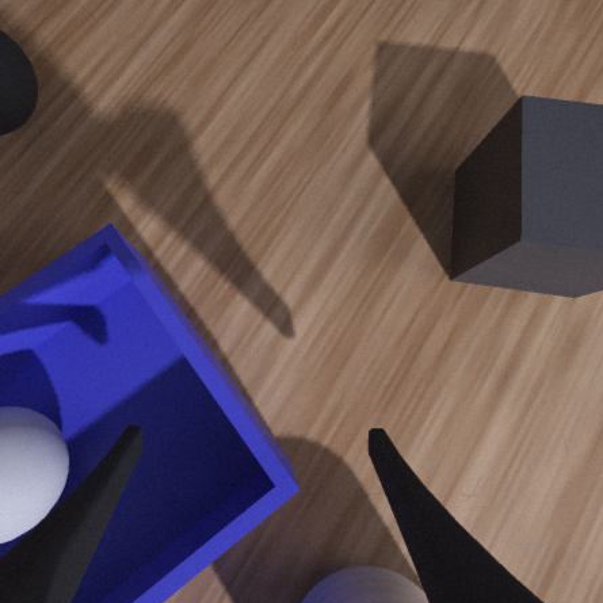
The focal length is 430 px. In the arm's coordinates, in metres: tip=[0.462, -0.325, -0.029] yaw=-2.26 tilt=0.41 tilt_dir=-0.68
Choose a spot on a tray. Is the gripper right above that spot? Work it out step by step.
Tray: at (91, 389)
Where the gripper would land: (257, 427)
Offset right in the image: about -0.061 m
Offset up in the image: about 0.013 m
Image right, in the arm's axes = (cos(yaw), sin(yaw)) = (cos(-2.26), sin(-2.26)) = (-0.636, -0.772)
Image up, in the arm's axes = (-sin(yaw), cos(yaw)) = (0.772, -0.636)
Move = offset right * image right + offset up * image up = -0.061 * (-0.636, -0.772) + 0.013 * (0.772, -0.636) = (0.049, 0.039) m
Target = tip + move = (0.462, -0.325) + (0.049, 0.039) = (0.511, -0.286) m
Distance to move = sqrt(0.049^2 + 0.039^2) = 0.063 m
Lined up (within 0.02 m)? 0.063 >= 0.02, so no
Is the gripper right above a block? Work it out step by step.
Block: at (572, 199)
Where the gripper would land: (257, 427)
Offset right in the image: about 0.093 m
Offset up in the image: about 0.069 m
Image right, in the arm's axes = (cos(yaw), sin(yaw)) = (cos(-2.26), sin(-2.26)) = (-0.636, -0.772)
Image up, in the arm's axes = (-sin(yaw), cos(yaw)) = (0.772, -0.636)
Move = offset right * image right + offset up * image up = 0.093 * (-0.636, -0.772) + 0.069 * (0.772, -0.636) = (-0.006, -0.116) m
Target = tip + move = (0.462, -0.325) + (-0.006, -0.116) = (0.456, -0.441) m
Distance to move = sqrt((-0.006)^2 + (-0.116)^2) = 0.116 m
Lined up (within 0.02 m)? 0.116 >= 0.02, so no
